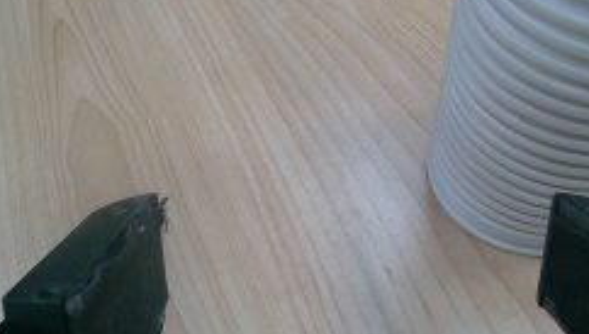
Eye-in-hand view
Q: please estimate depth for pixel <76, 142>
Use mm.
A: 223 mm
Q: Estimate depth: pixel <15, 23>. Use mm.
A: 271 mm
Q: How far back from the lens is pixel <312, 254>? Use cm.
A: 18.2 cm
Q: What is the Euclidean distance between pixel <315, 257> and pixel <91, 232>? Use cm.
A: 10.9 cm
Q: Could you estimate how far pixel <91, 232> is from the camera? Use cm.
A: 8.1 cm
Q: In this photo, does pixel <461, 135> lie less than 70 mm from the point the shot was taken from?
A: No
